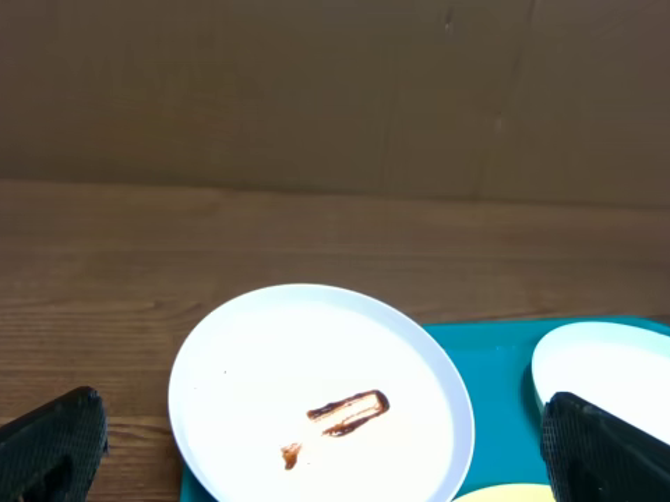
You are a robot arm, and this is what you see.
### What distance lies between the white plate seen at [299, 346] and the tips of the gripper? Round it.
Around 23 cm.

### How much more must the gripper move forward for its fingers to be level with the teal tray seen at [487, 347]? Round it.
Around 22 cm.

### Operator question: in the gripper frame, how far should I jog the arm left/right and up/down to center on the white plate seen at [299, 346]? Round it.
Left: 2 cm; down: 13 cm.

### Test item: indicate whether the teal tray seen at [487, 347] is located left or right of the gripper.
Right.

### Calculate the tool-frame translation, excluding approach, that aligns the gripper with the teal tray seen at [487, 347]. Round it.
Right: 13 cm; down: 16 cm.

